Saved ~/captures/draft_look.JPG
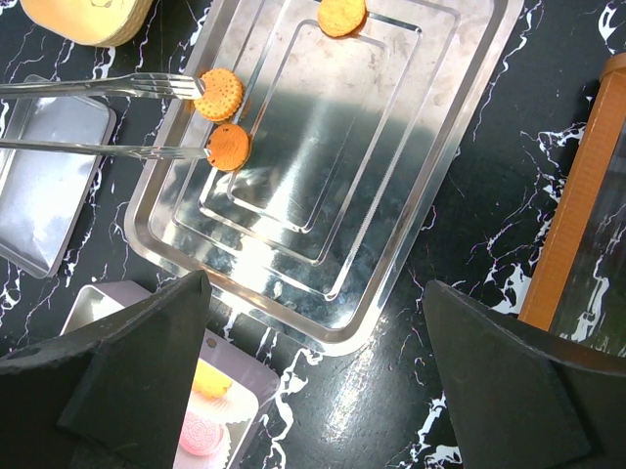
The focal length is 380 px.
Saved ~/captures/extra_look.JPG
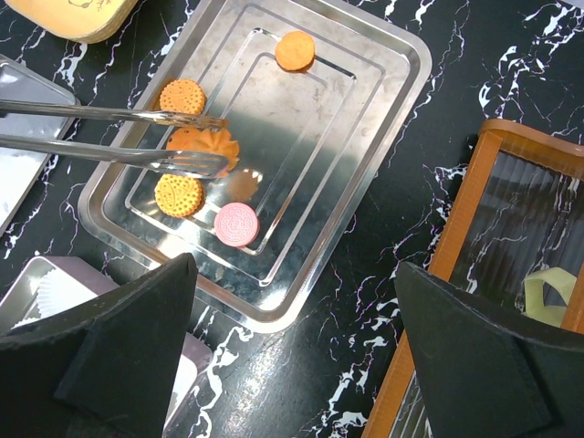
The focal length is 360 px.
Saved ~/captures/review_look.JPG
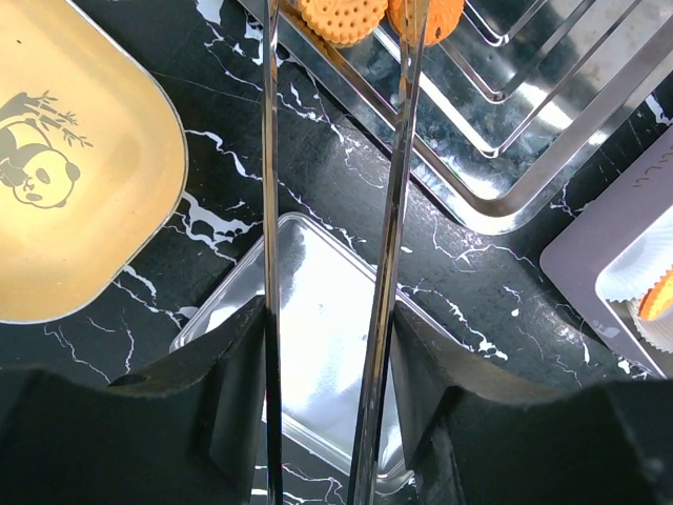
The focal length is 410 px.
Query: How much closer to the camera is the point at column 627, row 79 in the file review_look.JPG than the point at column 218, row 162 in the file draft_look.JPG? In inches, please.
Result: 4.2 in
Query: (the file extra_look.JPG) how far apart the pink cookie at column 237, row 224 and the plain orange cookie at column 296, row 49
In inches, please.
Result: 7.8 in
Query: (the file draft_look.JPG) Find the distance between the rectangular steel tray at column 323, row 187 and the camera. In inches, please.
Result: 13.2 in
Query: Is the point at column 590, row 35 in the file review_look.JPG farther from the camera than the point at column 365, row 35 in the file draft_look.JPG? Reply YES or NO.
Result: NO
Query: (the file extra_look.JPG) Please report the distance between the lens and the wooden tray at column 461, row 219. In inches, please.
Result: 13.4 in
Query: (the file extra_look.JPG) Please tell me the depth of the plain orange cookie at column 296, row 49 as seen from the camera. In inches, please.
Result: 15.0 in
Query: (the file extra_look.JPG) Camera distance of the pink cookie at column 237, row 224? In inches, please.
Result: 14.3 in
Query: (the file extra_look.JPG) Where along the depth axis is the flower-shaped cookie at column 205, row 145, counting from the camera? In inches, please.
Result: 14.8 in
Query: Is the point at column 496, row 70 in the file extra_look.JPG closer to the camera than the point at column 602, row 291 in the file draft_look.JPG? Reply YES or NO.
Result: NO
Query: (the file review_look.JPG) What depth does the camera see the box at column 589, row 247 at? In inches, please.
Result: 9.6 in
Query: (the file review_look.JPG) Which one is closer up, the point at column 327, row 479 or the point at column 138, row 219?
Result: the point at column 138, row 219
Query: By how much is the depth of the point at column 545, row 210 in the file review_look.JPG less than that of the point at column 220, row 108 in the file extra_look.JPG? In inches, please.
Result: 4.7 in
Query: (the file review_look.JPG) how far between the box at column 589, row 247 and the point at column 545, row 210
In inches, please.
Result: 1.4 in
